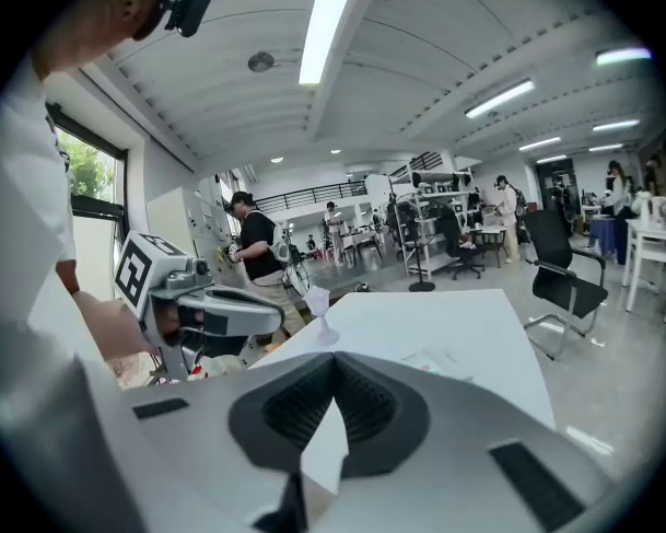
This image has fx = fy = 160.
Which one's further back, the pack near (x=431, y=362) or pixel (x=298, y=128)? pixel (x=298, y=128)
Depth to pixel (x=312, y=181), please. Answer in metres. ~5.178 metres
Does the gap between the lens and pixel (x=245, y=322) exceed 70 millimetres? yes
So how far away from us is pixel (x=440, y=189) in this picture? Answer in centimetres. ~277.8 centimetres
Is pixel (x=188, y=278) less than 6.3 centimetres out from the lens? no
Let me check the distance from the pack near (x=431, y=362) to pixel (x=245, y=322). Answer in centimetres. ~35.6 centimetres
